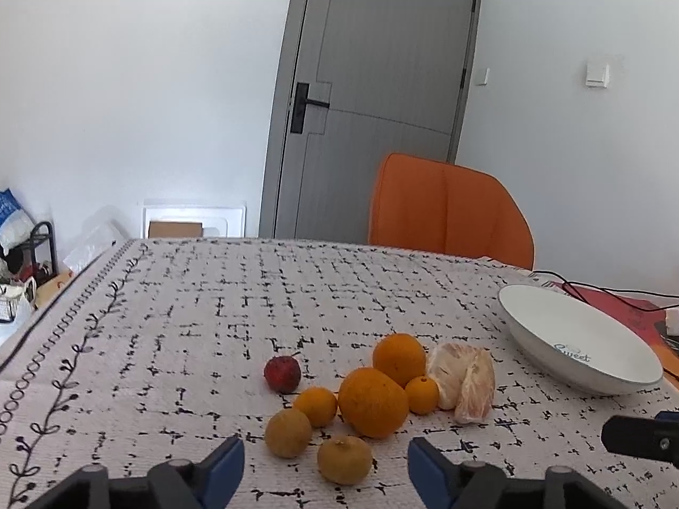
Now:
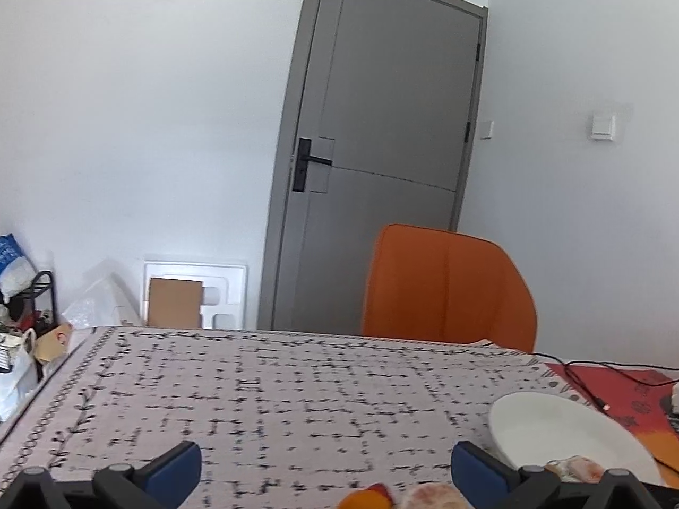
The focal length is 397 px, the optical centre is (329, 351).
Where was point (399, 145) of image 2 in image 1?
[395, 90]
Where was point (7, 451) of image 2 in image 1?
[38, 333]
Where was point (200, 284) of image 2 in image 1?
[199, 225]
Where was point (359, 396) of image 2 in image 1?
[376, 284]
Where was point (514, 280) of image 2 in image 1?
[511, 210]
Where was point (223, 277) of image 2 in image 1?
[222, 218]
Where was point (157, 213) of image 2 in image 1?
[156, 158]
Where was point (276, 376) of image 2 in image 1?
[296, 269]
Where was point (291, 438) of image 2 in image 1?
[319, 309]
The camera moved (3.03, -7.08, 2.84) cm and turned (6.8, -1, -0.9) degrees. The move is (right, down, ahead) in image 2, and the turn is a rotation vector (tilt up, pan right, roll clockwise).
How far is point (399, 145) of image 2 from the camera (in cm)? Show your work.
Match in image 1: (395, 90)
Lens distortion: too large to triangulate
Estimated depth ≈ 157.6 cm
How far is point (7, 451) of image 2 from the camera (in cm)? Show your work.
Match in image 1: (38, 333)
Lens distortion: too large to triangulate
Estimated depth ≈ 24.2 cm
